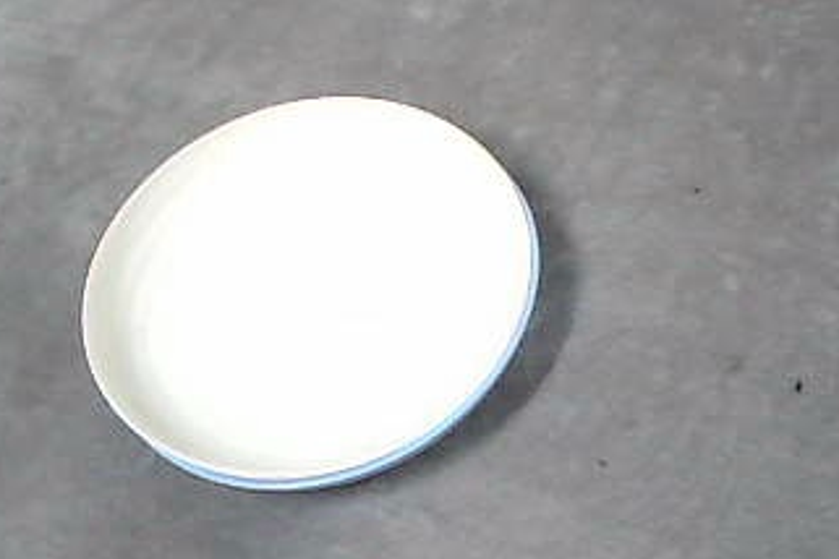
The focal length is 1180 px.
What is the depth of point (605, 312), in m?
0.491
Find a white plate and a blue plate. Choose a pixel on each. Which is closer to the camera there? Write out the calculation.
White plate: at (304, 286), depth ≈ 53.7 cm
Blue plate: at (521, 304), depth ≈ 48.4 cm
Comparison: 48.4 < 53.7
Answer: blue plate
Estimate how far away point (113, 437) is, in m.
0.539
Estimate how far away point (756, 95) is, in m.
0.527
